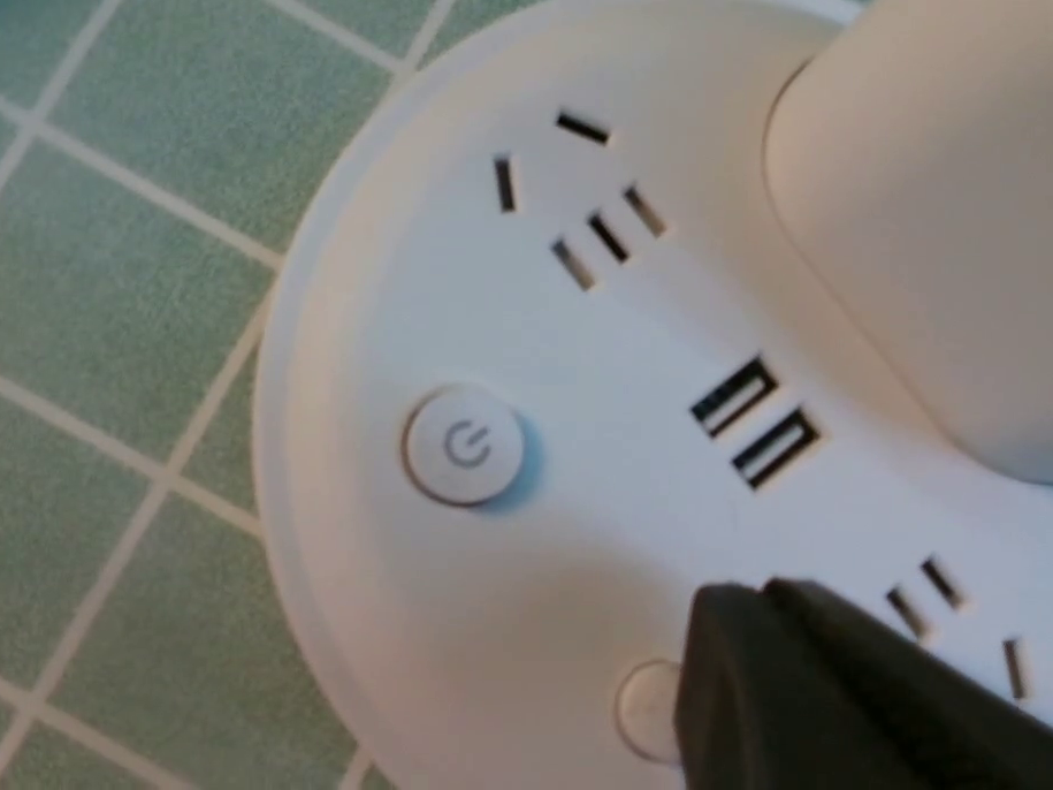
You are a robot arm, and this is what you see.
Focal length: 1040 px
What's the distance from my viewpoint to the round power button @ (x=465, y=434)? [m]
approximately 0.126 m
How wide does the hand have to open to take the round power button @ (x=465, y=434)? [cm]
approximately 1.4 cm
